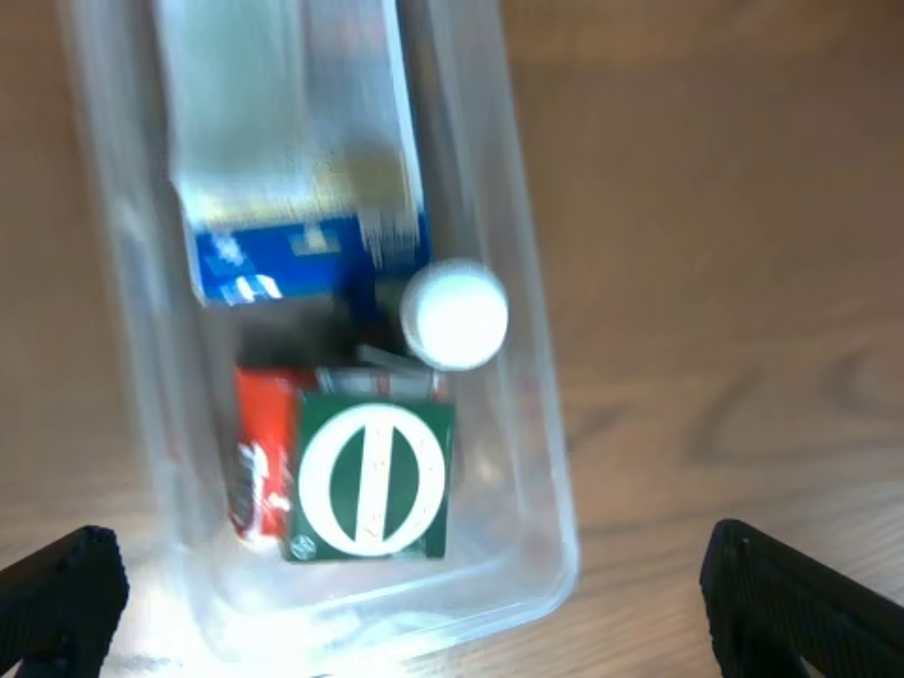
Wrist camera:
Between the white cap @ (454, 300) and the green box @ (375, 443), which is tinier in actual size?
the white cap
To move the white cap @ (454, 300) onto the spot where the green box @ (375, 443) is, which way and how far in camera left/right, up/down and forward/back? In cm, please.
left by 2.5 centimetres, down by 5.1 centimetres and forward by 4.4 centimetres
